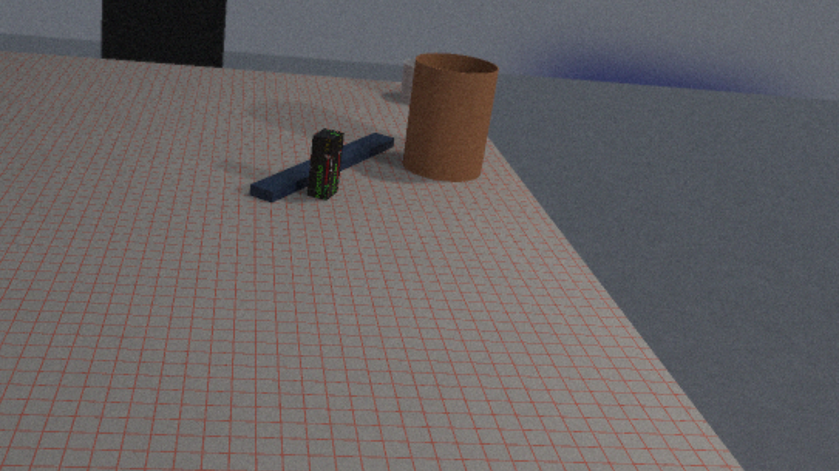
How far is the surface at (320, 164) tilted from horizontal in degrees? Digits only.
90
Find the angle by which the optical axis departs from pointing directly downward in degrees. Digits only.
67
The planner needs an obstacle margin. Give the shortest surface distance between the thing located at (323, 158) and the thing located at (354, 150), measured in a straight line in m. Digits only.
0.008
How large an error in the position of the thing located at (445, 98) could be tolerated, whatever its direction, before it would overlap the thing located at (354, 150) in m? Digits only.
0.024
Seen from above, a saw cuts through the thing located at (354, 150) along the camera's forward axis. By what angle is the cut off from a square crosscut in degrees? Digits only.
63
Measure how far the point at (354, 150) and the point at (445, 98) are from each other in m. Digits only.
0.101
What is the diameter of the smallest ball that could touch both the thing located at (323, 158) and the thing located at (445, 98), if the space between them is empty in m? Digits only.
0.093
